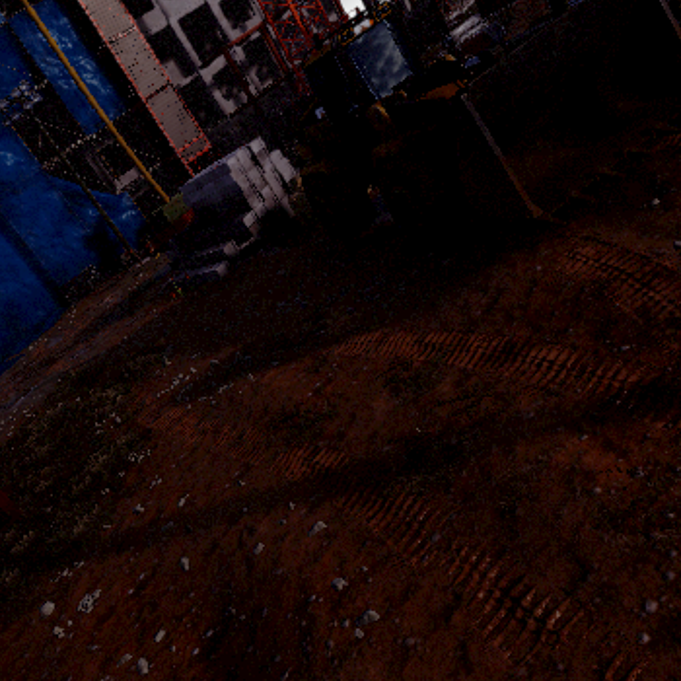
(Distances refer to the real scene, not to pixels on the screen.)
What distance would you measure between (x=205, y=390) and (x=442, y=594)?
8.85m

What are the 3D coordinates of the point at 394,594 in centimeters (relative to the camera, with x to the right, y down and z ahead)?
(51, 248, 587)

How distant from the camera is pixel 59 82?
41960 millimetres

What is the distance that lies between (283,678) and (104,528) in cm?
576

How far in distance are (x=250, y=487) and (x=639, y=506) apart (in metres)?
5.28

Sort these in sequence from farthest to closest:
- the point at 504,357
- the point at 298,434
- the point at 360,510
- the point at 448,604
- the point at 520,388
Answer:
1. the point at 298,434
2. the point at 504,357
3. the point at 520,388
4. the point at 360,510
5. the point at 448,604

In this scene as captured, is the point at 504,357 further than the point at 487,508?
Yes

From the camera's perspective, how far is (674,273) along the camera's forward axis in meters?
8.03

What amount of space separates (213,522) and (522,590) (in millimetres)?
4772

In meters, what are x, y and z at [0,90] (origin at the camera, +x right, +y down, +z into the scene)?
(-22.00, -15.88, 40.09)

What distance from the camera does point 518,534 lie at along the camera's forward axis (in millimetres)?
5799

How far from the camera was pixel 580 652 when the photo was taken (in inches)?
180

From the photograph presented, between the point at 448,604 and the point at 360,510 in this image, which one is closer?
the point at 448,604

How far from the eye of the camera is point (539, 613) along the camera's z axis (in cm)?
499

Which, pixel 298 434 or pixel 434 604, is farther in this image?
pixel 298 434

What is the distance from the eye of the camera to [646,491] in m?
5.49

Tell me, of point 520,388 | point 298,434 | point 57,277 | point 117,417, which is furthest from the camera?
point 57,277

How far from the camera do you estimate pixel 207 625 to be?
22.9 feet

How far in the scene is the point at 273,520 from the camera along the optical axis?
25.6ft

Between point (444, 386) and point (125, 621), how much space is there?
5382 millimetres

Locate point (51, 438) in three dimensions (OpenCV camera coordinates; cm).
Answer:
(-819, 282, 1663)

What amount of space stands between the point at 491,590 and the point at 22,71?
4633 cm

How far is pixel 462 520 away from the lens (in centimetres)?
629
